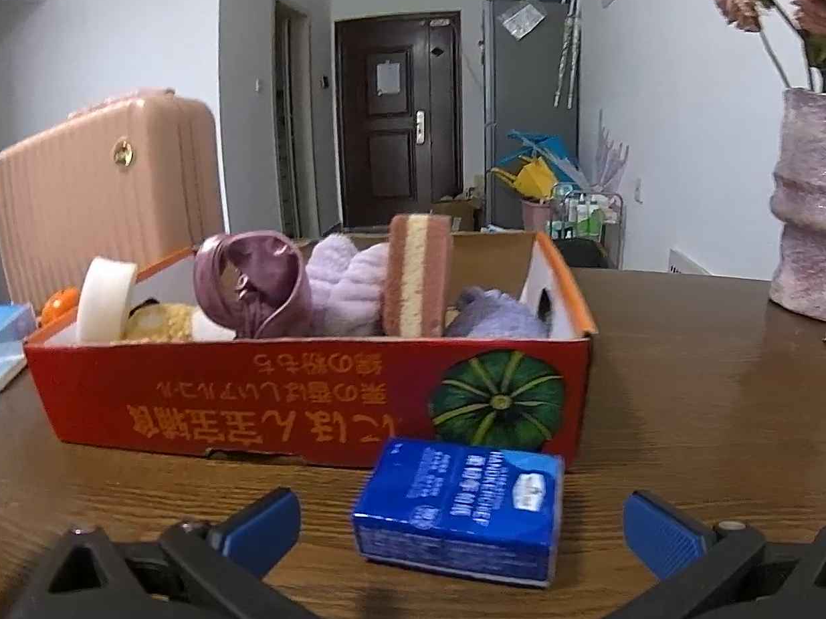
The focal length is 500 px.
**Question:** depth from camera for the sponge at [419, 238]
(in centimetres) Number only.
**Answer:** 26.1

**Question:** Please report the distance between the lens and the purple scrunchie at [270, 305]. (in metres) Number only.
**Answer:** 0.249

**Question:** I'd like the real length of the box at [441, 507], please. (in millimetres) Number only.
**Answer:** 74

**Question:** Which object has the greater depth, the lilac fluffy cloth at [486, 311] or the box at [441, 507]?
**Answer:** lilac fluffy cloth

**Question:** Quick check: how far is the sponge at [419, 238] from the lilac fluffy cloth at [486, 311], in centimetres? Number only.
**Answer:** 6.0

